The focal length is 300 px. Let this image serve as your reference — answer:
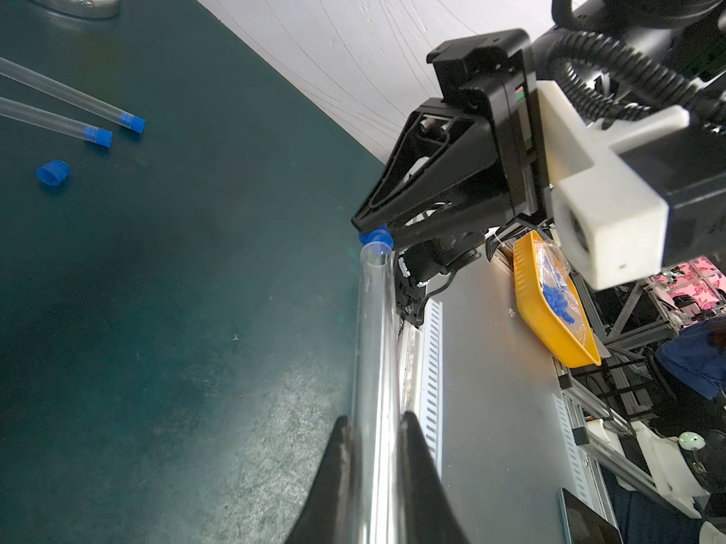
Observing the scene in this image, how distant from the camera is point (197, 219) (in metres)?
0.348

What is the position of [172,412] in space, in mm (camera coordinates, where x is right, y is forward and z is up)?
(-153, 254, -106)

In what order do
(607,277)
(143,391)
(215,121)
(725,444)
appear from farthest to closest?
(725,444) > (215,121) > (143,391) > (607,277)

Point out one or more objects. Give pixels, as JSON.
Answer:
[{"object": "clear test tube", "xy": [376, 328]}]

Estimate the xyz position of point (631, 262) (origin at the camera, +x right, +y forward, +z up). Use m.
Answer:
(0.087, 0.096, 0.003)

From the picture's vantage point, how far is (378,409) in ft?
0.367

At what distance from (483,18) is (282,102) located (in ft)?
1.299

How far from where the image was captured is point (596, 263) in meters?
0.096

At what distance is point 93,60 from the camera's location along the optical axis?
14.38 inches

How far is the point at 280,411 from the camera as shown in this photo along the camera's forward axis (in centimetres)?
30.4

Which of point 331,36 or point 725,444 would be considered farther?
point 725,444

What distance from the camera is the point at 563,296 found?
760 millimetres

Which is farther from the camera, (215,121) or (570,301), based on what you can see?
(570,301)

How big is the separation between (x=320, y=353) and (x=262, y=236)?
156 mm

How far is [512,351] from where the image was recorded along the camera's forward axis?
0.632 metres

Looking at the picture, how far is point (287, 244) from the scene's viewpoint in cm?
41.0

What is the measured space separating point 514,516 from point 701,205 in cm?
47.8

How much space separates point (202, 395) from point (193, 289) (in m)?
0.096
